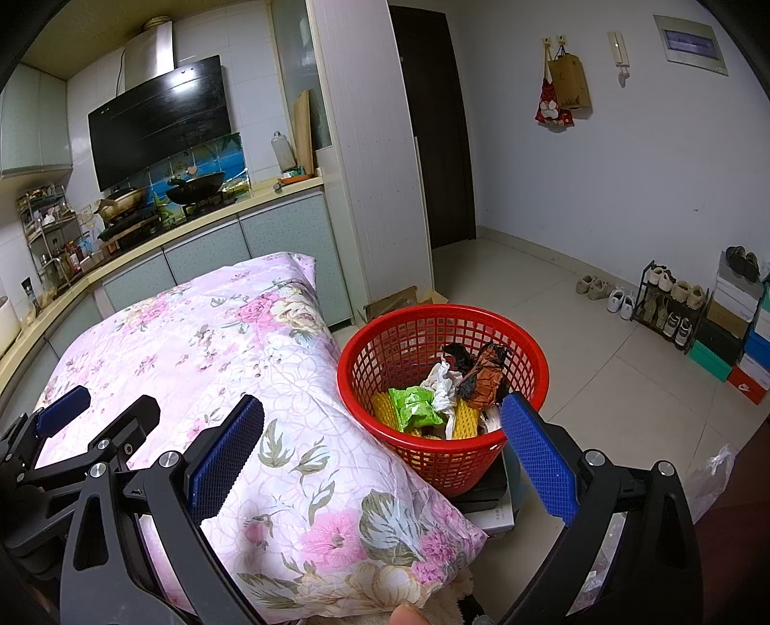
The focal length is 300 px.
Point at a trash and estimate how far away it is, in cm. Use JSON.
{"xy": [415, 411], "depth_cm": 31.1}
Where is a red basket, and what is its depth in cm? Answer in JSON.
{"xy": [394, 352], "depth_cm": 36.2}
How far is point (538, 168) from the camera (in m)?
1.592
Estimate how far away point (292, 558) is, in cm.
12.4
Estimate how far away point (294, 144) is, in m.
1.425
